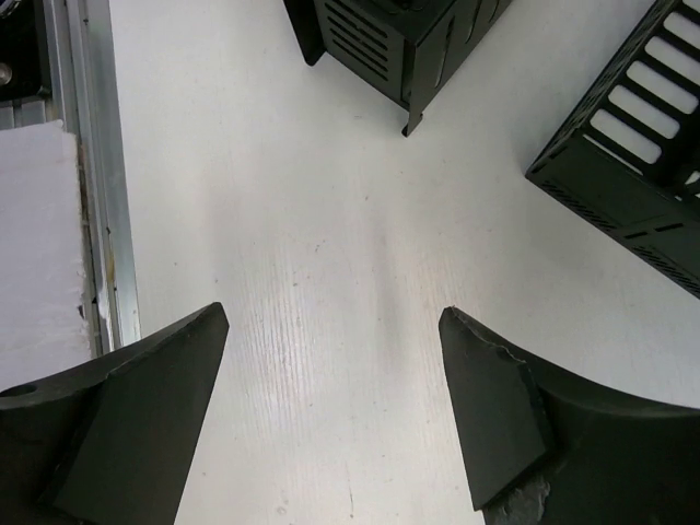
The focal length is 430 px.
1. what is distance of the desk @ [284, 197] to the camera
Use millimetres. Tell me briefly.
From where the picture was taken, the desk @ [284, 197] is about 349 mm away.
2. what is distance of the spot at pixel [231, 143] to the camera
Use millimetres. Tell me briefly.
From where the picture was taken, the spot at pixel [231, 143] is about 356 mm away.
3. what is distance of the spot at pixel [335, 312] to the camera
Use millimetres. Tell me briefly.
From where the picture was taken, the spot at pixel [335, 312] is about 340 mm away.
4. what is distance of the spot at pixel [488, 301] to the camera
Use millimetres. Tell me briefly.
From where the picture was taken, the spot at pixel [488, 301] is about 331 mm away.
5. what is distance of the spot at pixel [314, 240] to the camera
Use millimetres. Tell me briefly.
From where the picture was taken, the spot at pixel [314, 240] is about 345 mm away.
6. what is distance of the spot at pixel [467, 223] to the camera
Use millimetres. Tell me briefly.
From where the picture was taken, the spot at pixel [467, 223] is about 336 mm away.
